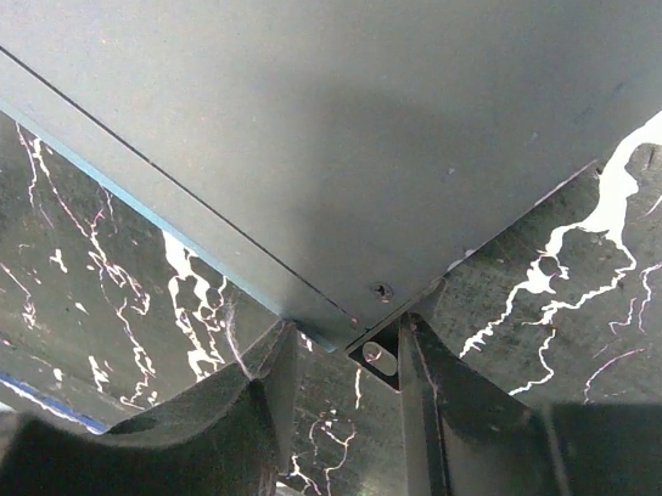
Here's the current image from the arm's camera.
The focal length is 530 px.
**Guess how far the surface at (x=559, y=355) is from the lens. [cm] Return JSON.**
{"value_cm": 16.8}

**I'm trying to figure out if the surface at (x=482, y=317) or the surface at (x=173, y=247) is closer to the camera. Which? Return JSON.**
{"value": "surface at (x=482, y=317)"}

**Which of the two, the surface at (x=309, y=445) or the surface at (x=15, y=83), is further from the camera? Return JSON.**
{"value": "surface at (x=309, y=445)"}

